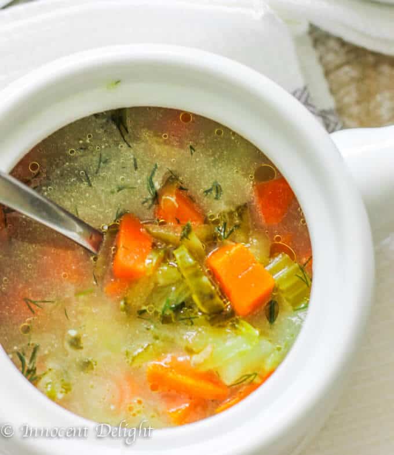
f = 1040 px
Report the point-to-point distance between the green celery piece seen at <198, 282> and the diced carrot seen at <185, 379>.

29 mm

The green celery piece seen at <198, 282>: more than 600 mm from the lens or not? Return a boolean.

false

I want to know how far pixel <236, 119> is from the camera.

298 mm

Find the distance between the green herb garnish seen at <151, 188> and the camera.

317 mm

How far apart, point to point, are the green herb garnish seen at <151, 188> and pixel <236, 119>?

37 mm

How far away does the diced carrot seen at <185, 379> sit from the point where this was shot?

306 mm

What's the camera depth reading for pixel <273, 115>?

292 mm

